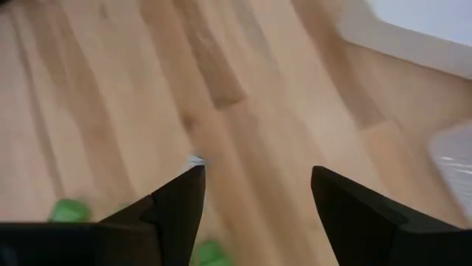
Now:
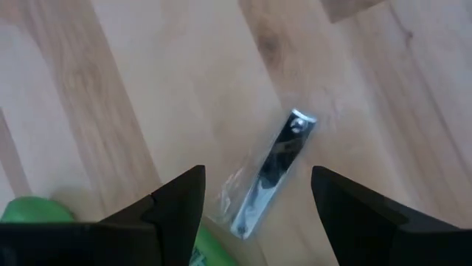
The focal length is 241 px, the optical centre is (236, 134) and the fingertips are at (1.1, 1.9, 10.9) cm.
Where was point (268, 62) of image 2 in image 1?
[187, 130]
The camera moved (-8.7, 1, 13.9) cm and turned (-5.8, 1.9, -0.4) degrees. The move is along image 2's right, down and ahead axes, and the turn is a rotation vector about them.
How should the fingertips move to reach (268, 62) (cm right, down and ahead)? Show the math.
Same point in image 1: (187, 130)
Lens distortion: small
Without the rotation = (187, 130) rotated by (5.8, -1.9, 0.4) degrees = (178, 105)
Disparity in x = 178 - 268 = -90 px
Pixels from centre = 178 - 236 = -58 px
Depth = (focal length * move right - pixels from centre * move ahead) / disparity = (241 * (-8.7) - (-58) * 13.9) / (-90) = (-2096.7 - (-806.2)) / (-90) = -1290.5 / (-90) = 14.3 cm
Right of the camera = (x - centre x) * depth / focal length = (268 - 236) * 14.3 / 241 = 1.9 cm
Down from the camera = (y - centre y) * depth / focal length = (62 - 134) * 14.3 / 241 = -4.3 cm
Offset = (right, down, depth) - fingertips = (1.9, -4.3, 14.3) - (1.1, 1.9, 10.9) = (0.8, -6.2, 3.4) cm
Between the fingers? no
